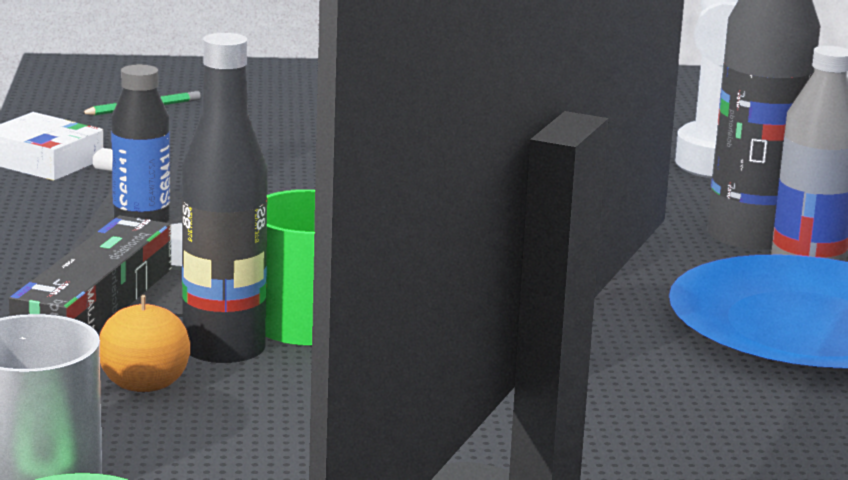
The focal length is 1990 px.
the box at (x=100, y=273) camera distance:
4.8 ft
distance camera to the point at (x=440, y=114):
3.0 ft
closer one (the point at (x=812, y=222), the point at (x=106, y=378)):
The point at (x=106, y=378)
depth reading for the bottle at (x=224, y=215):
4.5 ft
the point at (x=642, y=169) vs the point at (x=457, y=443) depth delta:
0.8 ft
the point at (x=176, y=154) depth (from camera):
6.0 ft
